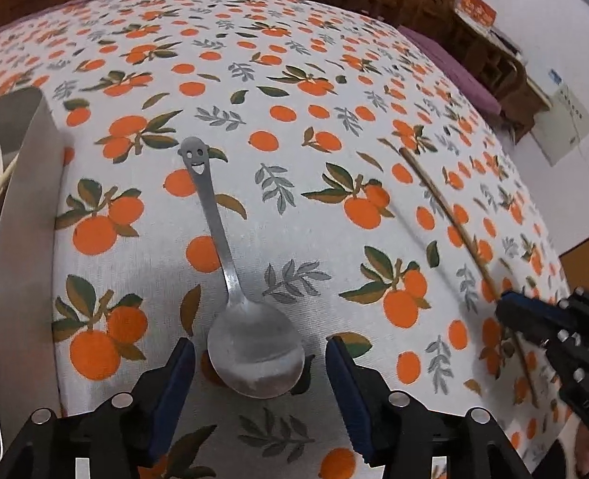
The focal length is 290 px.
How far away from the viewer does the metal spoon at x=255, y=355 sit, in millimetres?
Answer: Maybe 121mm.
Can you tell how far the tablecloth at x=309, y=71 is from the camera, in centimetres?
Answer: Somewhere near 27.0cm.
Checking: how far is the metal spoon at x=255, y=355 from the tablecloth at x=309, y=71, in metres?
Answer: 0.274m or so.
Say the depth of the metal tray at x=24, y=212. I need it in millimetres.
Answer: Around 89mm.
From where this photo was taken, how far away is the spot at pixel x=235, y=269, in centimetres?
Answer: Roughly 14.7cm.
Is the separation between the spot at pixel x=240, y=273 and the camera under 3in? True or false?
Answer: False
